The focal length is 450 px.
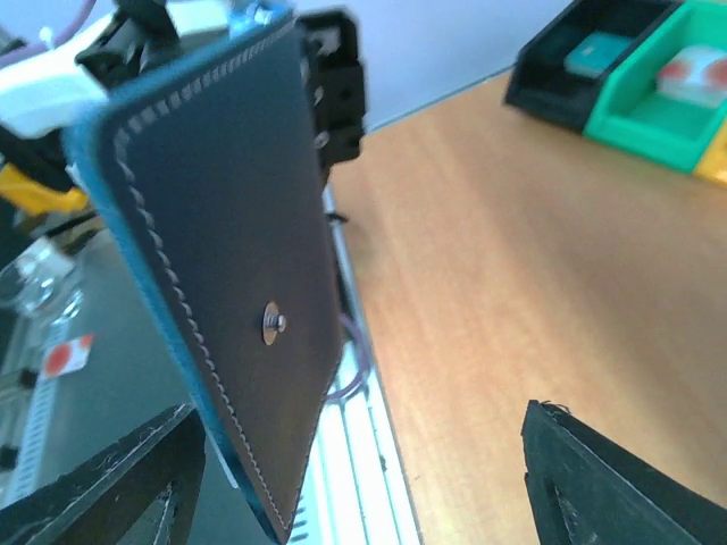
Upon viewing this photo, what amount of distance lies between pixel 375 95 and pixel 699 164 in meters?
0.47

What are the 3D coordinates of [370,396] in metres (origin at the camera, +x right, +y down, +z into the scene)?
(0.011, 0.135, 0.472)

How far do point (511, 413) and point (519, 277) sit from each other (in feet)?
0.48

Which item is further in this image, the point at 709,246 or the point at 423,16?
the point at 423,16

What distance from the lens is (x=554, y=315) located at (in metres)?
0.45

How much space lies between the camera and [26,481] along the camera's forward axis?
1.859 feet

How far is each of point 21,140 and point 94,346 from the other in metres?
0.34

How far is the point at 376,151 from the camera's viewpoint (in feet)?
2.20

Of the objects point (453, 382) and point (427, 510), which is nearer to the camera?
point (427, 510)

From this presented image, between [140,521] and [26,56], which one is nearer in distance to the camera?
[140,521]

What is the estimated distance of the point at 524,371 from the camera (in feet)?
1.41

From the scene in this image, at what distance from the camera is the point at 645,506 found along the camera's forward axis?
5.6 cm

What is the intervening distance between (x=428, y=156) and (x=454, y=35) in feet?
0.71

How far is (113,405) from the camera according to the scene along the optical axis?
0.58 m

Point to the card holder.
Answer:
(227, 250)

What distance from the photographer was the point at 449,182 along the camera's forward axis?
1.929ft

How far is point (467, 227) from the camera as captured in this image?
1.775 feet

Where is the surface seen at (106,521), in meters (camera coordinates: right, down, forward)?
(-0.035, 0.035, 0.061)
